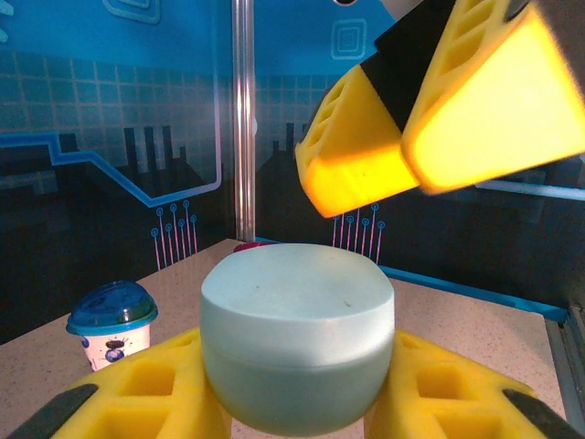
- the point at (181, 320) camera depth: 581 mm
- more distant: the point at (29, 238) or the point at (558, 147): the point at (29, 238)
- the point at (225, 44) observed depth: 815 mm
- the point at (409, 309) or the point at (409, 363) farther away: the point at (409, 309)
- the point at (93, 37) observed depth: 563 mm
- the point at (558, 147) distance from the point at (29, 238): 638 mm
